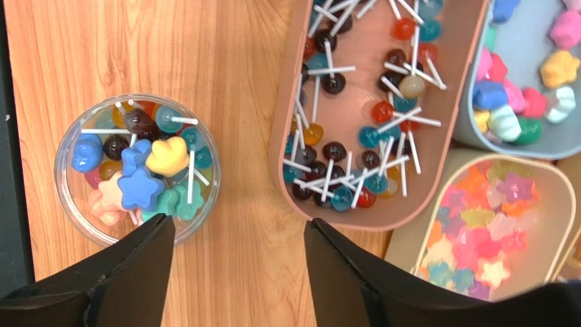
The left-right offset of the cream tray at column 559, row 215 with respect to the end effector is 21.9 centimetres right.
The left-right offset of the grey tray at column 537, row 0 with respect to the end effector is 19.9 centimetres right.
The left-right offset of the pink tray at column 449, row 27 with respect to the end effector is 13.0 centimetres right.
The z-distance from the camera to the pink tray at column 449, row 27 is 23.0 centimetres.
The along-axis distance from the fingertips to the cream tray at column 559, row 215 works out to 6.3 centimetres.
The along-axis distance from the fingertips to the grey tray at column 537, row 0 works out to 17.1 centimetres.
